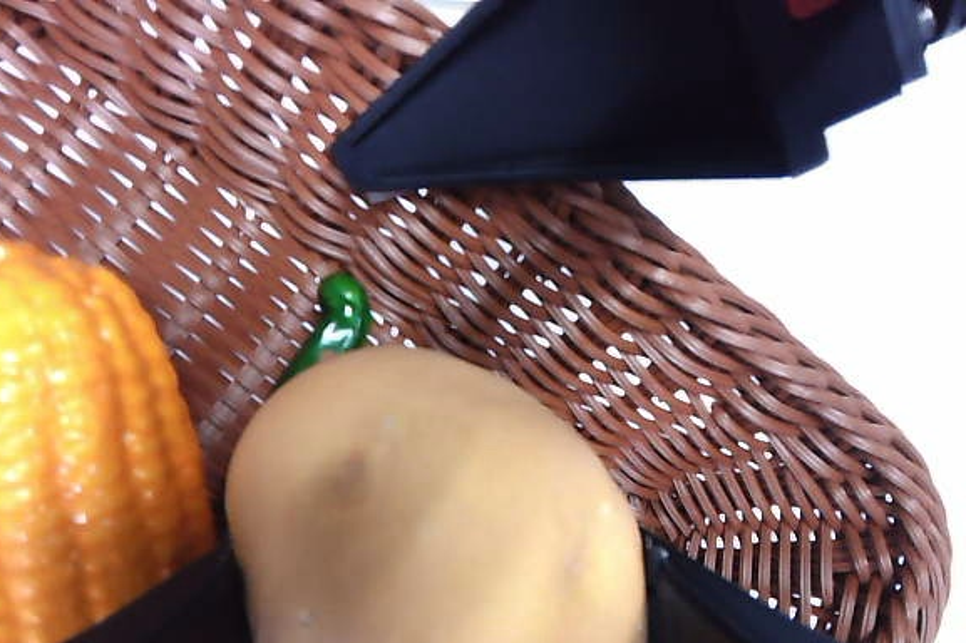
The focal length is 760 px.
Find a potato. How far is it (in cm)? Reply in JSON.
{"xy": [439, 551], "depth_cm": 9.8}
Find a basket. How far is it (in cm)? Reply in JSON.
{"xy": [146, 138], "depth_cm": 17.9}
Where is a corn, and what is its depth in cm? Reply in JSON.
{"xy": [52, 493], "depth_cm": 13.1}
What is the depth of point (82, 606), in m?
0.132
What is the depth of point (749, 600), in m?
0.103
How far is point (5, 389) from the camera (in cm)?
12.8
